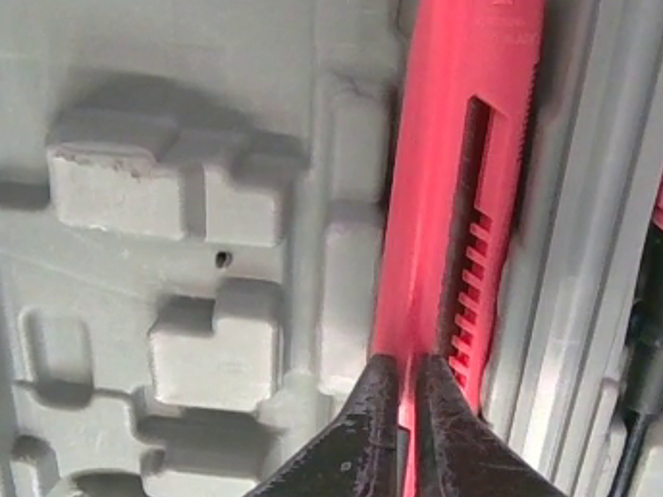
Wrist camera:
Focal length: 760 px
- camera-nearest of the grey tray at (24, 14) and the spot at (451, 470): spot at (451, 470)
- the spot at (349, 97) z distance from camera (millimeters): 142
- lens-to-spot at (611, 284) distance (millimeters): 135
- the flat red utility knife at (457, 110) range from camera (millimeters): 130
